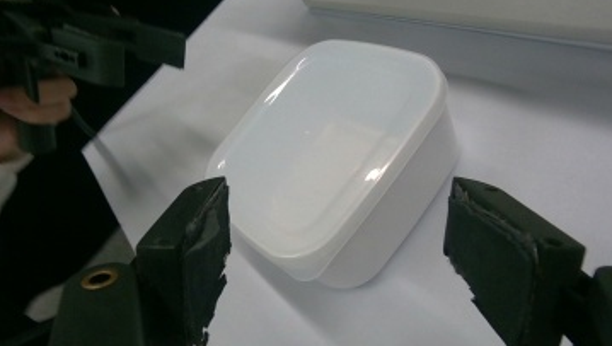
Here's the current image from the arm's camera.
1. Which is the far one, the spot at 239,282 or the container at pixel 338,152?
spot at 239,282
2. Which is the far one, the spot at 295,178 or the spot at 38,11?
spot at 38,11
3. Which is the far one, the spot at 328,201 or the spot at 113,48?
spot at 113,48
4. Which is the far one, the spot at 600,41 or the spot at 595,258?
spot at 600,41
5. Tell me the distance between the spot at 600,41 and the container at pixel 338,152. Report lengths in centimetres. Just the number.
15.6
